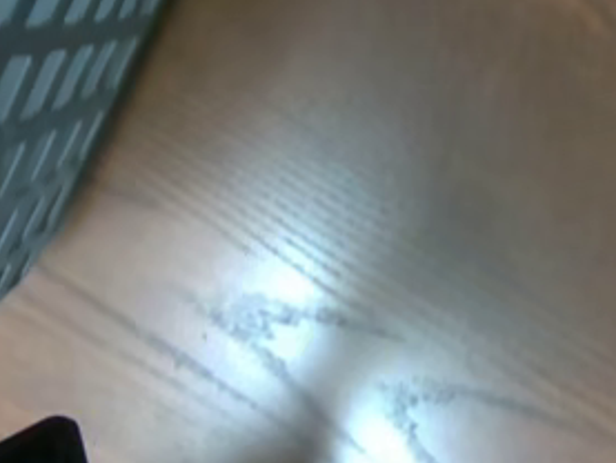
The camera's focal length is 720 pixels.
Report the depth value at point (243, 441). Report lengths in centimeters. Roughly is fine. 42 cm.
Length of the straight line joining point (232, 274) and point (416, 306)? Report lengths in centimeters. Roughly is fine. 10 cm.
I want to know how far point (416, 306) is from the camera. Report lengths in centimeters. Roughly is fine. 37 cm.
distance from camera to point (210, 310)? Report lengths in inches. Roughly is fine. 16 in.
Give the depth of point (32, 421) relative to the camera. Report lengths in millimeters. 441 mm.
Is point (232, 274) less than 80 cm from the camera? Yes.
